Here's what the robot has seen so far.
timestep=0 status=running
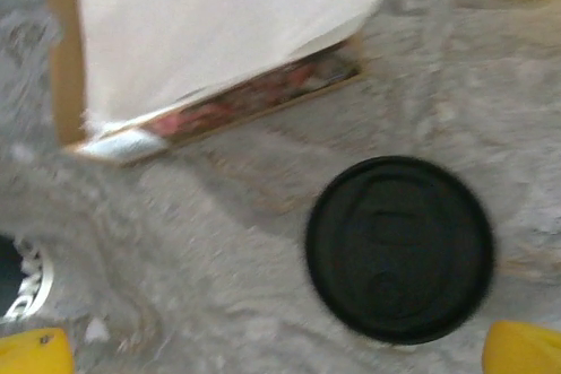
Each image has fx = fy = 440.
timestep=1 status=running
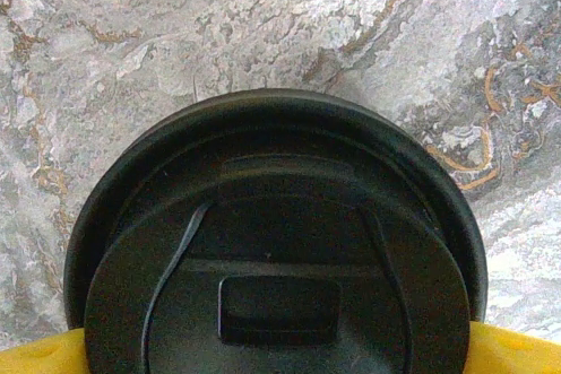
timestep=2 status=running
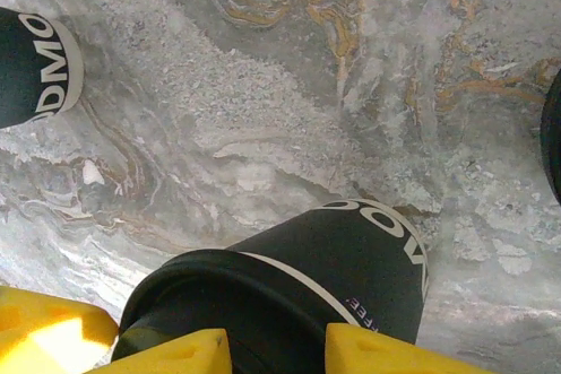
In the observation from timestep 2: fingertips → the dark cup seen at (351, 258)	0.047 m
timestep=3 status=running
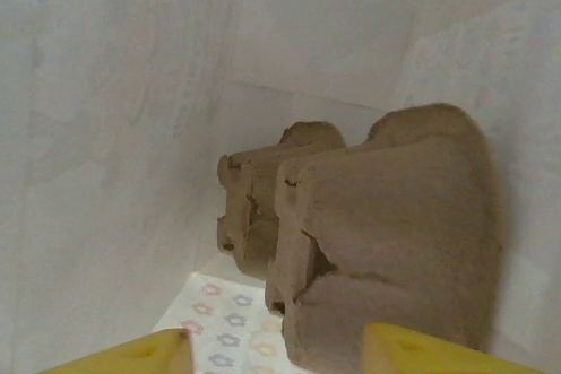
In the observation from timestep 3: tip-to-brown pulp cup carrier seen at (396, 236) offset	0.033 m to the right, 0.006 m up, 0.034 m forward
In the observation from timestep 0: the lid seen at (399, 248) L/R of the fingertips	right
